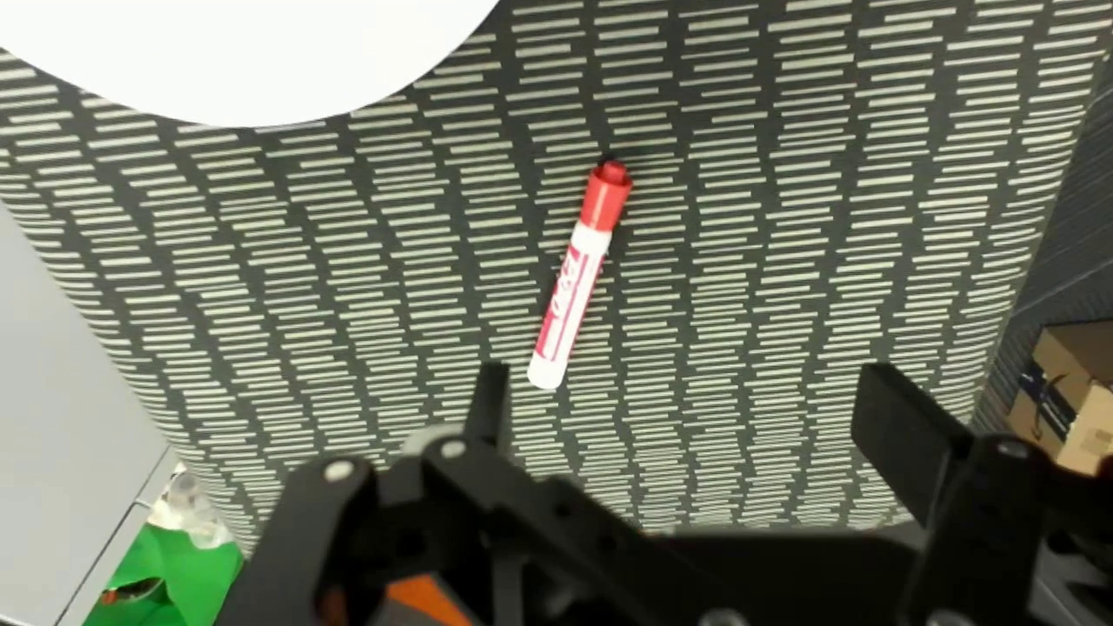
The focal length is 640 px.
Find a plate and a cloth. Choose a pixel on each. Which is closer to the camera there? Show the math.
Plate: pixel (217, 61), depth ≈ 23.9 cm
Cloth: pixel (738, 304), depth ≈ 31.6 cm
Comparison: 23.9 < 31.6
Closer: plate
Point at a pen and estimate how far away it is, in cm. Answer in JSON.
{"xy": [579, 270], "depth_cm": 28.2}
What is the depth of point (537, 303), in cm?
31.2
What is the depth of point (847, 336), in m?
0.330
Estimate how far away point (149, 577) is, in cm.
122.5
